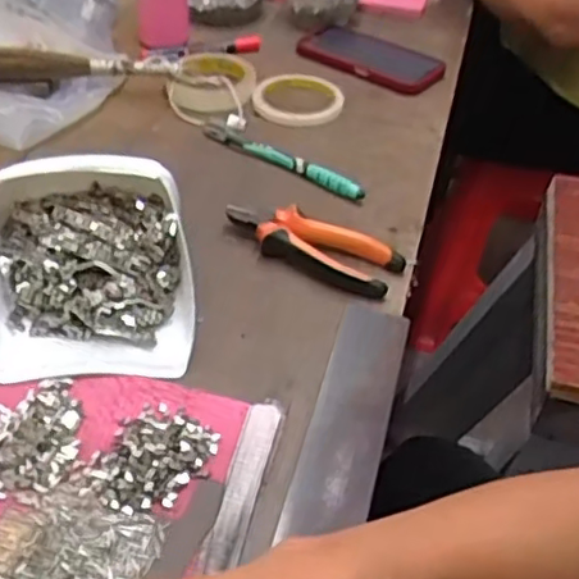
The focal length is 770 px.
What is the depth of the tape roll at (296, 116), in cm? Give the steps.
Opposite edges: (250, 100), (344, 100)
Physical size across the view ≈ 10.3 cm
Size in the image = 344 − 250 = 94 px
Depth = focal length × physical size / size in the image = 770 × 10.3 / 94 = 84.4 cm
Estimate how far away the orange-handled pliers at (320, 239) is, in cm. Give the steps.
Opposite edges: (226, 208), (399, 274)
Physical size across the view ≈ 15.3 cm
Size in the image = √((399 − 226)² + (274 − 208)²) = 185 px
Depth = focal length × physical size / size in the image = 770 × 15.3 / 185 = 63.7 cm
